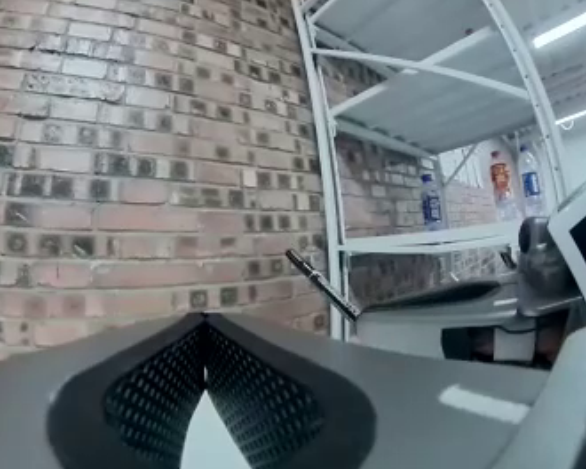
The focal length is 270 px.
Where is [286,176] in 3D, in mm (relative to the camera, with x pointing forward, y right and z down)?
(809, -15, -173)

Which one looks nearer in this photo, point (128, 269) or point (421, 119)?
point (128, 269)

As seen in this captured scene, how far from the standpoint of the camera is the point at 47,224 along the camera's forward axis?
1.237 ft

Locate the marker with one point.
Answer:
[322, 285]

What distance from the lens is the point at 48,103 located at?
0.365 metres

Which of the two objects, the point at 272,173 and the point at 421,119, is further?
the point at 421,119

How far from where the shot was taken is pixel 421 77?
70.9 centimetres

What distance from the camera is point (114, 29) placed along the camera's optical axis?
45.8 centimetres

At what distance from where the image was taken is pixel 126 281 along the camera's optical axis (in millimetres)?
487

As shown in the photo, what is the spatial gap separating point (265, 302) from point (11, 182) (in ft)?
2.193

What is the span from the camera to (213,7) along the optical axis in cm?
67.8

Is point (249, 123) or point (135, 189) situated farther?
point (249, 123)

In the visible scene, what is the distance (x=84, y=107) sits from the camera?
0.421 metres

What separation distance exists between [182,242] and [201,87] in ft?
1.405

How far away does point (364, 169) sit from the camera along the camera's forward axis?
3.771 feet

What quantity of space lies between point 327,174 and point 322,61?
579mm

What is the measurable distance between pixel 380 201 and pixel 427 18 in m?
0.859

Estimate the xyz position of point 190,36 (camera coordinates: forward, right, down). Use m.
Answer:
(0.614, -0.269, -0.585)
